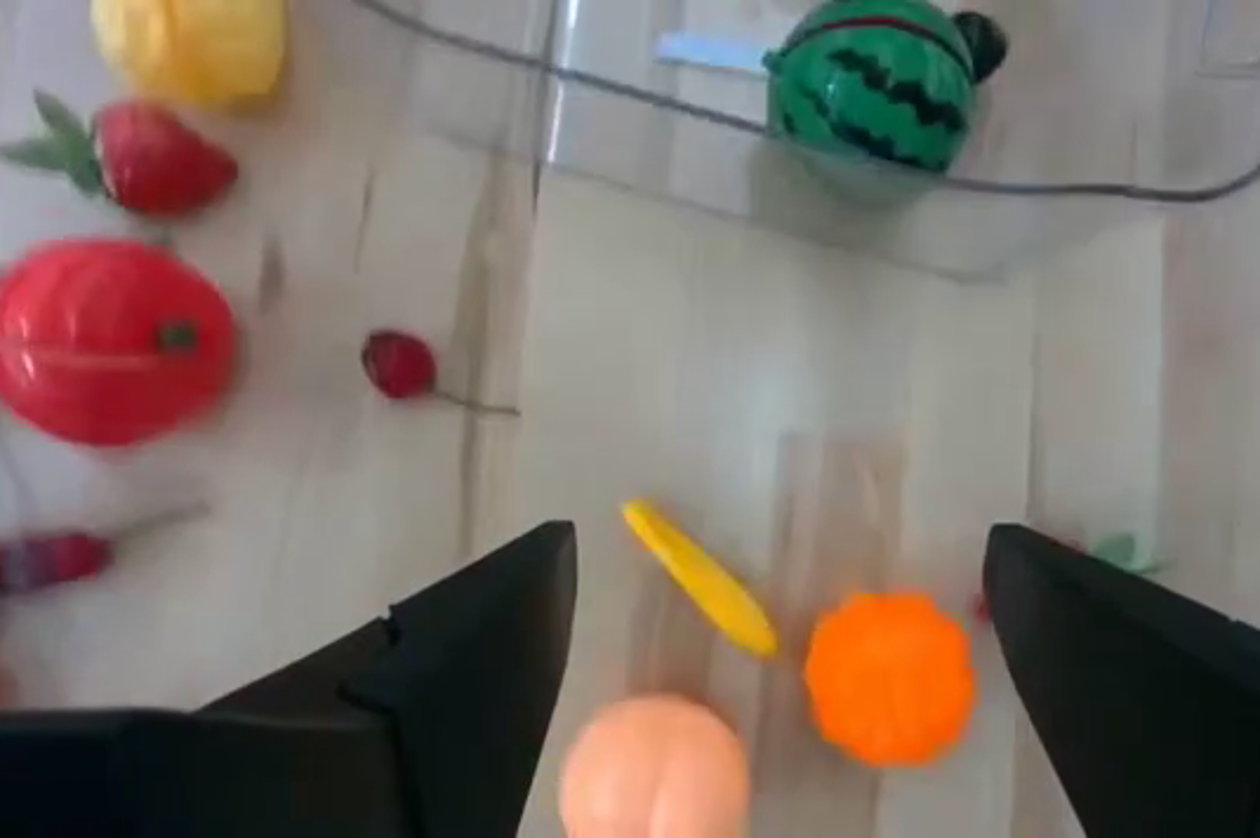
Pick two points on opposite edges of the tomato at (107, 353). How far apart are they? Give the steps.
Real size ≈ 5.7 cm
Endpoints: (107, 241), (107, 446)
Size in pixels = 446 - 241 = 205 px
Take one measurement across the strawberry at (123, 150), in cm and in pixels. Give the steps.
Real size ≈ 6.5 cm
Endpoints: (43, 122), (227, 187)
Size in pixels = √((227 - 43)² + (187 - 122)²) = 195 px
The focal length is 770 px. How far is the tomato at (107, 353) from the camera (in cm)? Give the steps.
Distance from the camera = focal length · real size / size in pixels = 770 · 5.7 / 205 = 21.4 cm
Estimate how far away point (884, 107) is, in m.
0.209
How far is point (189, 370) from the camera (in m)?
0.217
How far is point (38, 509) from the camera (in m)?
0.239
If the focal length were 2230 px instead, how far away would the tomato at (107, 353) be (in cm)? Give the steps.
Distance from the camera = focal length · real size / size in pixels = 2230 · 5.7 / 205 = 62.0 cm
